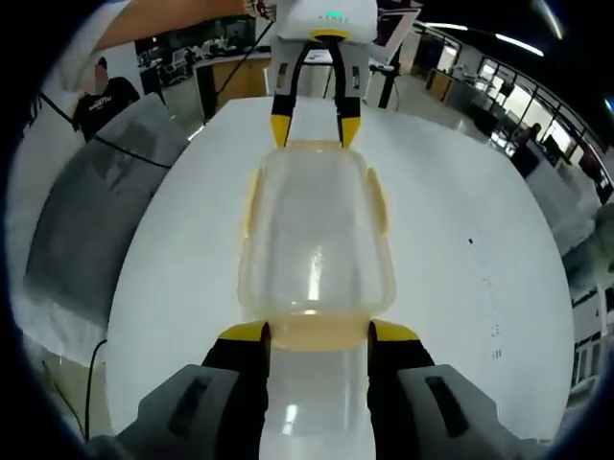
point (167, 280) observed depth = 21.7 centimetres
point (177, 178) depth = 31.7 centimetres
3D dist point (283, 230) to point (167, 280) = 18.1 centimetres
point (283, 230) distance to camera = 20.7 centimetres
